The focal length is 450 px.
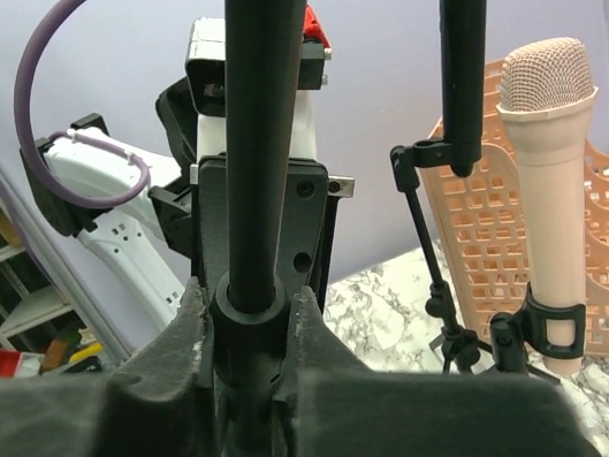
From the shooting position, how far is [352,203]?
33.05 inches

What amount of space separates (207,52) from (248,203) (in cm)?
11.7

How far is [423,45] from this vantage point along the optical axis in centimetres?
75.4

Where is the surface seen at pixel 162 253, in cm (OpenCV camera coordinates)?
(-25.9, 4.6, 81.1)

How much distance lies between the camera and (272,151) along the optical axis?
8.4 centimetres

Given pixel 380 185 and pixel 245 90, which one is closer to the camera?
pixel 245 90

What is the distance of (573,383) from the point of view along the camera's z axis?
0.494m

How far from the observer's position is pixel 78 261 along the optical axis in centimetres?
79.2

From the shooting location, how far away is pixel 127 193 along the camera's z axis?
38.7cm

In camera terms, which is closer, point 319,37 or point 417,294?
point 319,37

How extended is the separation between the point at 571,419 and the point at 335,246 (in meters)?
0.837

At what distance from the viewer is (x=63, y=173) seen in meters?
0.435

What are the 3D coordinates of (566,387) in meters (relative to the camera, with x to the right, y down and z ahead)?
(0.283, 0.172, 0.494)

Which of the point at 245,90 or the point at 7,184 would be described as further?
the point at 7,184

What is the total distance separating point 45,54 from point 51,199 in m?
0.315

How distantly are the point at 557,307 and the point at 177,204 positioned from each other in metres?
0.276

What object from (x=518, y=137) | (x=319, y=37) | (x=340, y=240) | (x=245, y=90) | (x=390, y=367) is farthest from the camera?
(x=340, y=240)

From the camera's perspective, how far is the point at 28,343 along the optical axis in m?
2.511

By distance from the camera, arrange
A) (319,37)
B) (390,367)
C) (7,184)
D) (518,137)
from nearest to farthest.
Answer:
(319,37)
(518,137)
(390,367)
(7,184)

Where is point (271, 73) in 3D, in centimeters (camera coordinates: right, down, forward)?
(-0.5, -2.5, 7.3)

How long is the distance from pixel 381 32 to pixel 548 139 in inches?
21.77

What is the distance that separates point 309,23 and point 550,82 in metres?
0.134

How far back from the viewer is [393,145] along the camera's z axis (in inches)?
31.81
